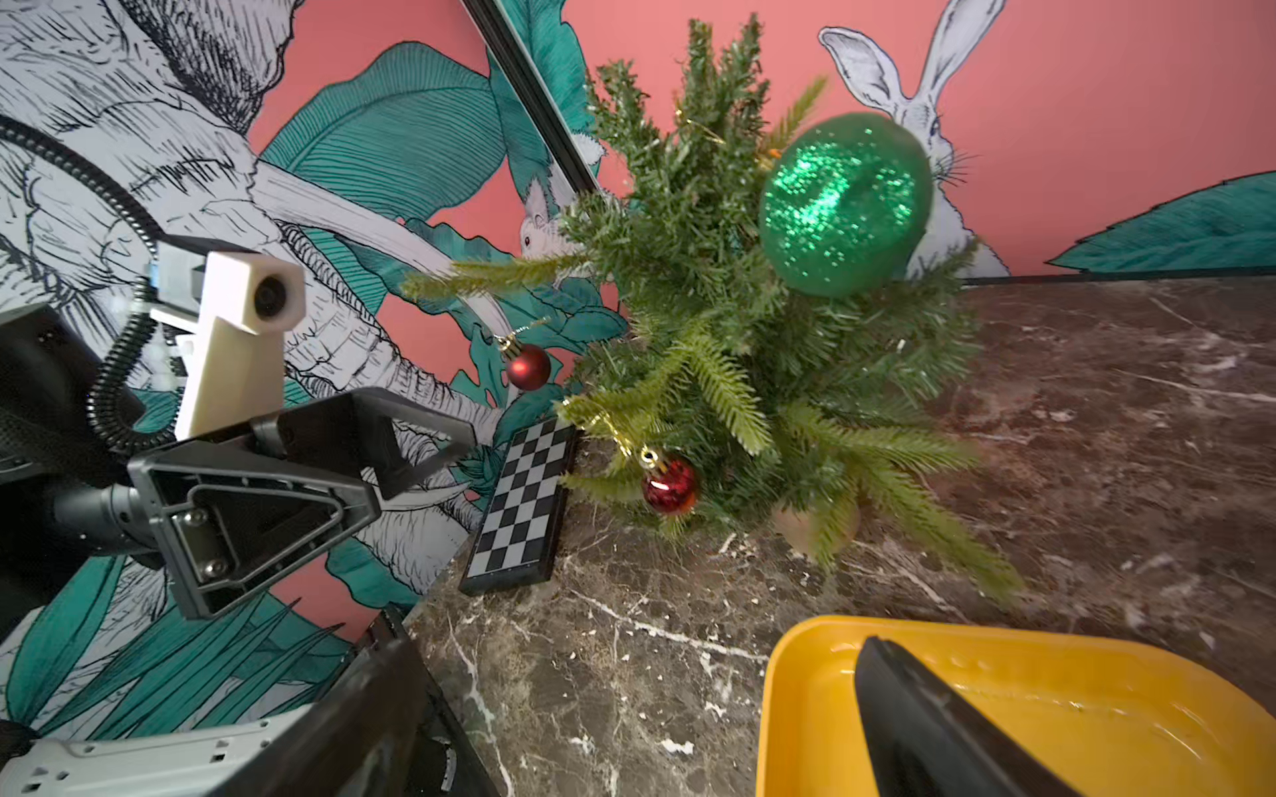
Tell me how wide the glittery green ball seen at (x=846, y=203) is. Answer in inches. Leave out the unit.
Answer:
2.1
What's the depth to the glittery green ball seen at (x=846, y=203) in inches? Leave out the unit.
Answer:
5.5
Next, the distance between the checkerboard plate seen at (x=520, y=510) and the glittery green ball seen at (x=846, y=203). Answer in inches. Leave out the unit.
Answer:
23.6
